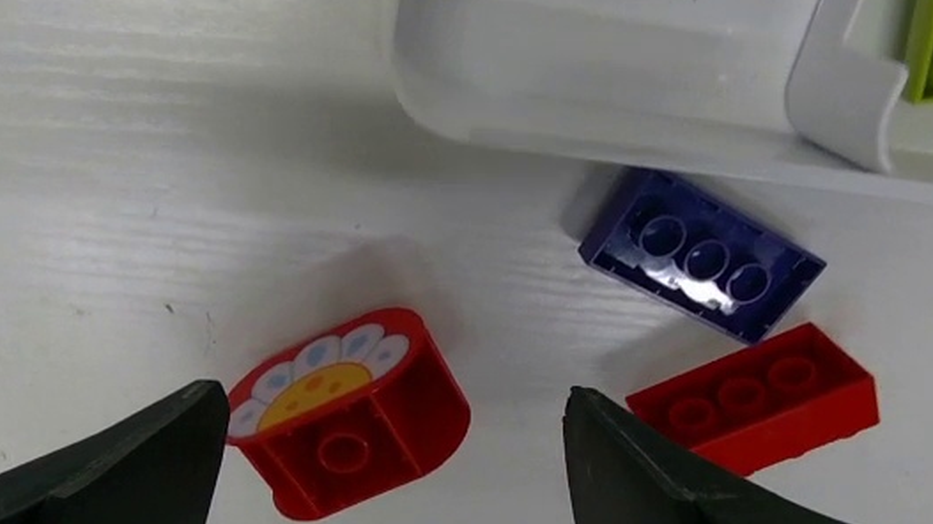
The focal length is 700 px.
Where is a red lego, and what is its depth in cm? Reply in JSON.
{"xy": [751, 411], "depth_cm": 20.5}
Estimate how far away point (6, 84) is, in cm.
16.5
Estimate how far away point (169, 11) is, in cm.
16.0
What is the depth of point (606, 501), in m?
0.112
